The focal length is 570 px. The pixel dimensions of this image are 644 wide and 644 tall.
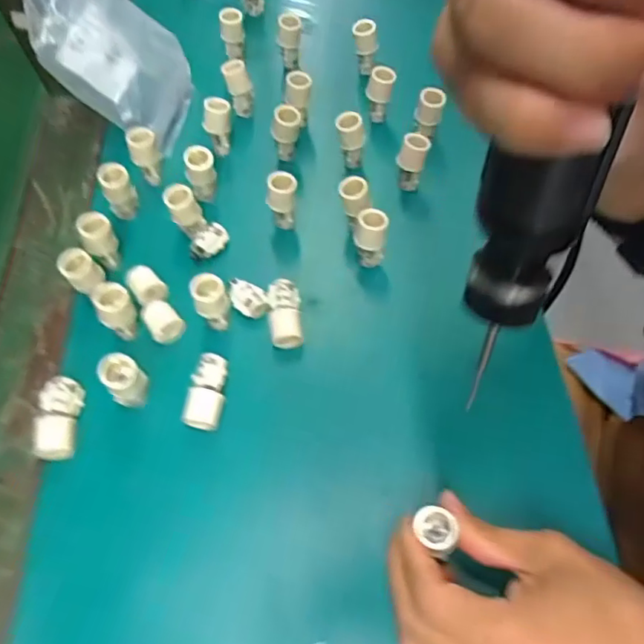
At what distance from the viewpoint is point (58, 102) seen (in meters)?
0.460

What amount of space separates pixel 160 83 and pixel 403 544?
0.375 meters

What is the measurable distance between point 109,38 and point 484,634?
0.446m

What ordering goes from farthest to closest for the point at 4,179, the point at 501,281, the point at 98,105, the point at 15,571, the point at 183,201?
the point at 4,179 → the point at 98,105 → the point at 183,201 → the point at 15,571 → the point at 501,281

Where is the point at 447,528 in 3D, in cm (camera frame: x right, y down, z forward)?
(5.9, 9.7, 26.7)

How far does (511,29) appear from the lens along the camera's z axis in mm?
123

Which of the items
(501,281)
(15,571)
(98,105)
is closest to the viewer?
(501,281)

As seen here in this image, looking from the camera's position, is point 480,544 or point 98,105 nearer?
point 480,544

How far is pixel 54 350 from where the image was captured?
14.25 inches

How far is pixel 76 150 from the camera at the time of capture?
451mm

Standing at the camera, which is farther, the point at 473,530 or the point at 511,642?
the point at 473,530

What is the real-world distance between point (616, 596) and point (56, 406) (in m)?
0.296

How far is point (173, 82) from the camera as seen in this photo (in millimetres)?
450

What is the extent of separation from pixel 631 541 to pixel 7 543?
39.7 cm

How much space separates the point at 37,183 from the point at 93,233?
0.107 meters

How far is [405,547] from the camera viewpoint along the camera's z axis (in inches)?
10.38

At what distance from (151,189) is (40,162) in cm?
9.4

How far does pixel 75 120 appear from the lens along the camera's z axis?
45.6 cm

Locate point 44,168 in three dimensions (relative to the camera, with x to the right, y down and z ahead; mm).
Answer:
(-217, -121, 447)

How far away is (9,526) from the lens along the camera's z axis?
0.311 m

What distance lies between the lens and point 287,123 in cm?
40.4

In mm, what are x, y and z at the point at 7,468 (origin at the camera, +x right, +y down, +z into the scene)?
(-176, 82, 326)
